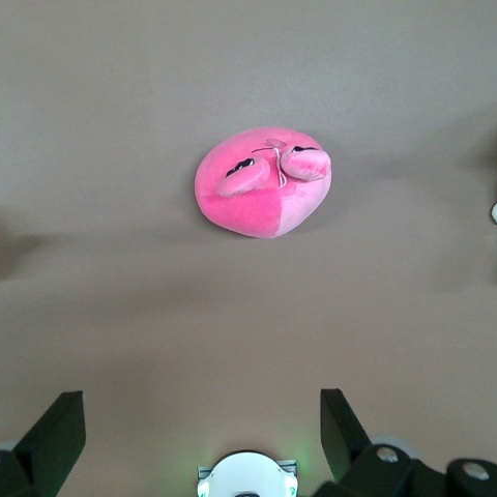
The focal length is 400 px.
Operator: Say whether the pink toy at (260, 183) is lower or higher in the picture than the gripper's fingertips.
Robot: Higher.
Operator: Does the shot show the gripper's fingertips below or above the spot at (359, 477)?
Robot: Above.
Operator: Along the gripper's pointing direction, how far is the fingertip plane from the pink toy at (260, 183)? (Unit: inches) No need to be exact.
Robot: 12 in.
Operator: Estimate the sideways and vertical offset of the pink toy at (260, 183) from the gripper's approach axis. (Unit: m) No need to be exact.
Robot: Right 0.05 m, then up 0.10 m.
